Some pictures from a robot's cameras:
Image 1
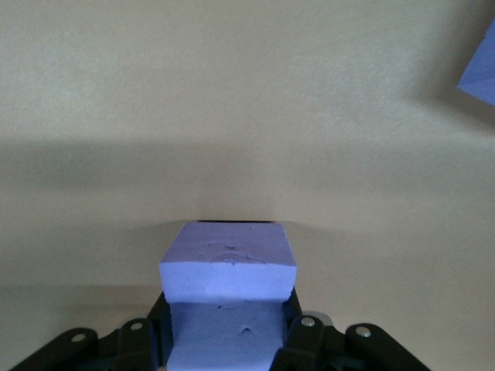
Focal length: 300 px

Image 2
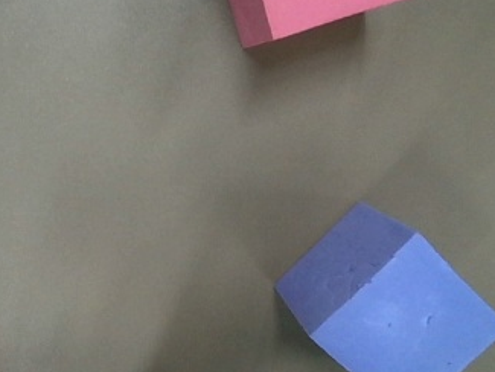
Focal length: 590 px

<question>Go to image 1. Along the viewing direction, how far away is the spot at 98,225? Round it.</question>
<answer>It's 19 centimetres away.</answer>
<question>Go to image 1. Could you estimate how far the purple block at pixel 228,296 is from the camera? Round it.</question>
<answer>It's 13 centimetres away.</answer>
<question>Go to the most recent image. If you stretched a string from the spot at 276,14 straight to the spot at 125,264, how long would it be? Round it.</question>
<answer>Roughly 14 centimetres.</answer>
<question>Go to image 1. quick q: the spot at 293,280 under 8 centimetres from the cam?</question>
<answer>no</answer>
